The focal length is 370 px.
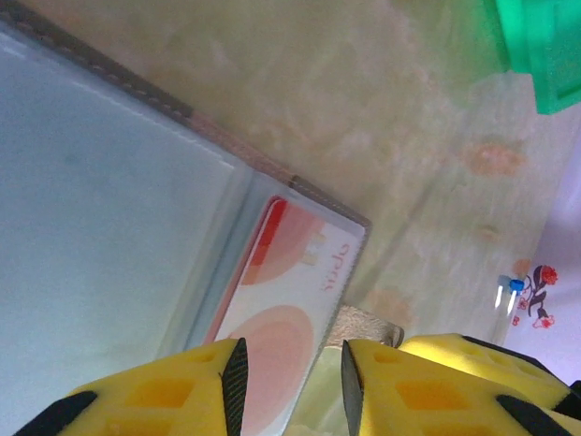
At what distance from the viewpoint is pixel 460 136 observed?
0.224m

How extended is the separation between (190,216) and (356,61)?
3.43 inches

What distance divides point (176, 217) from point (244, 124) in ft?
0.116

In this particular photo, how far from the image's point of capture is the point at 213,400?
0.060 meters

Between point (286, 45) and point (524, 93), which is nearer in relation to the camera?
point (286, 45)

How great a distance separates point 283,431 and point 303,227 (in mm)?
92

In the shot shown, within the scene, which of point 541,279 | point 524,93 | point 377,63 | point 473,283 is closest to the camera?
point 377,63

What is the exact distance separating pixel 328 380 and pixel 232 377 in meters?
0.126

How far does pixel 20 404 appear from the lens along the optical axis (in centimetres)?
7.3

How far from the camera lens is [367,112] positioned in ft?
0.482

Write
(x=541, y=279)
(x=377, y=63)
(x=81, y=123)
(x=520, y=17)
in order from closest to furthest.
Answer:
(x=81, y=123)
(x=377, y=63)
(x=520, y=17)
(x=541, y=279)

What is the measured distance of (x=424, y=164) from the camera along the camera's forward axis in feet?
0.646

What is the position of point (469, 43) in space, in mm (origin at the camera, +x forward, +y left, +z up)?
(197, -96, 94)

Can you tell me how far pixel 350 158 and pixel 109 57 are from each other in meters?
0.094

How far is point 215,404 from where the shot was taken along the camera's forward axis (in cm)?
6.0

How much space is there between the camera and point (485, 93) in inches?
9.20

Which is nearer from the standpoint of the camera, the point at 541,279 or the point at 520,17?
the point at 520,17

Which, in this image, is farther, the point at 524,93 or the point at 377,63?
the point at 524,93

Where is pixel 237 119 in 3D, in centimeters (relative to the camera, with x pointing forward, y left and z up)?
(10.3, 1.5, 2.8)

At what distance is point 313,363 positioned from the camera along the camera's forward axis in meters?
0.158

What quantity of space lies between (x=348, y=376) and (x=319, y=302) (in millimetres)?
55

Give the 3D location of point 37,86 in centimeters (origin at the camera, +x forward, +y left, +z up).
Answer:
(6.1, 4.2, 2.2)

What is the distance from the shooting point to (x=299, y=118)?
0.121m
